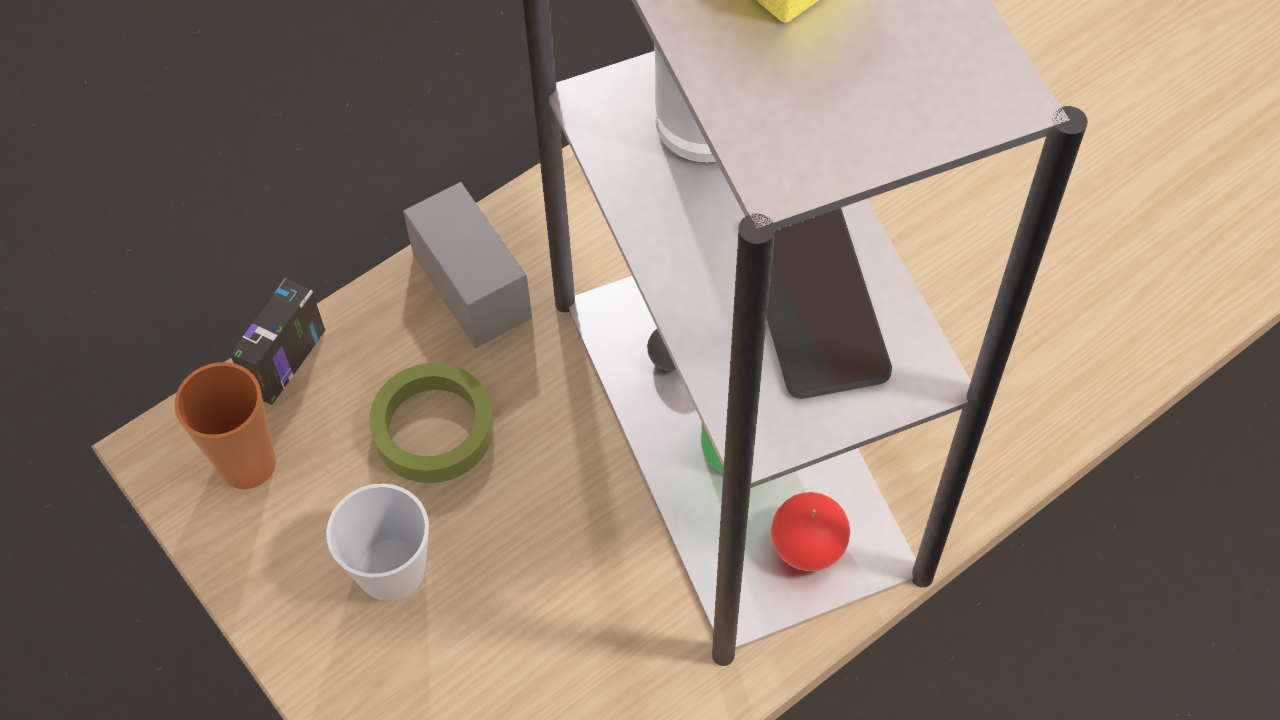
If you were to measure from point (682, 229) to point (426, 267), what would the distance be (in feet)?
1.286

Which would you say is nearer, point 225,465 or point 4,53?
point 225,465

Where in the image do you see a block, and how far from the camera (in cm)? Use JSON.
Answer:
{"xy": [468, 264], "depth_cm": 148.4}

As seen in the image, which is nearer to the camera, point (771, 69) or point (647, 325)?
point (771, 69)

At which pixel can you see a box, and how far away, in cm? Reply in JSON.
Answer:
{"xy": [280, 338], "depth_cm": 146.0}

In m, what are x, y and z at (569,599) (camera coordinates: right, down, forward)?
(-0.057, 0.193, 1.407)

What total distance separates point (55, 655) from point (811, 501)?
1.079 meters

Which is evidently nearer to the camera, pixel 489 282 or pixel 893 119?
pixel 893 119

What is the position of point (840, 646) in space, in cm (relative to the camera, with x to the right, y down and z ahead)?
(15.9, 22.7, 138.4)

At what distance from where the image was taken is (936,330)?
1.175 m

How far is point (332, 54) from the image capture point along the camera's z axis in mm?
2485

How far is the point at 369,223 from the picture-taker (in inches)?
92.11

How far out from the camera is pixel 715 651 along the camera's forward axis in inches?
53.47

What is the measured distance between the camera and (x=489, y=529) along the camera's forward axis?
1.439m

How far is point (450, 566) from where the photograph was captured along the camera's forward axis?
1.423 meters

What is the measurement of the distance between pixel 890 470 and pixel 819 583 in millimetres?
123

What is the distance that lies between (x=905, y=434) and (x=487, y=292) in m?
0.372

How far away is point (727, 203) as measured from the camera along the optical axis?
1.229 meters

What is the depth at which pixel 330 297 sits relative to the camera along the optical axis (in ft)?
5.095
